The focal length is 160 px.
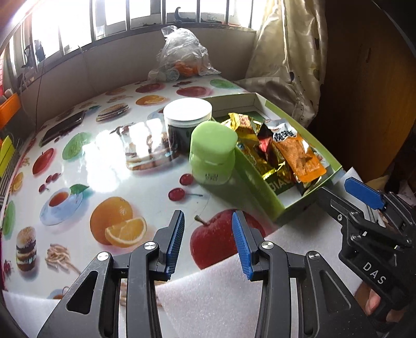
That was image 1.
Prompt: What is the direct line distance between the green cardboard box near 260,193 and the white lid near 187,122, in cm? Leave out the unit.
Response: 12.4

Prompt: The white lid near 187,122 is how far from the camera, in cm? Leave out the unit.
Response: 19.5

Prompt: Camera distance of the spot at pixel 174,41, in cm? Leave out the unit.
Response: 35.9

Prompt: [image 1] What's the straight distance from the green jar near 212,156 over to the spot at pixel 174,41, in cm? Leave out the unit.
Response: 45.2

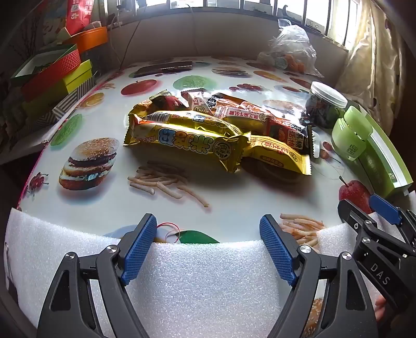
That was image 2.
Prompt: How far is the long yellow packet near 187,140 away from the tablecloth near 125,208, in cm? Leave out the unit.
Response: 8.3

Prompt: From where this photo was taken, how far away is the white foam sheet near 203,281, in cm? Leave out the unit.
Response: 8.9

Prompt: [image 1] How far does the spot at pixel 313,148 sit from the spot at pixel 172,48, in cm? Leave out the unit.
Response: 47.7

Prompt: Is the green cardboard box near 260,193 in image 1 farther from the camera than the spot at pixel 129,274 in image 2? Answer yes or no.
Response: Yes.

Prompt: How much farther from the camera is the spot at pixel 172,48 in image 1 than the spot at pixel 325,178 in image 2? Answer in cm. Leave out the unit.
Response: 23.2

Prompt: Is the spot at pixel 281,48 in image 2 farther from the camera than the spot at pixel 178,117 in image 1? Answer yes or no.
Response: Yes.

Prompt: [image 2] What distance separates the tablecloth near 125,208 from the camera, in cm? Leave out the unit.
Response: 12.6

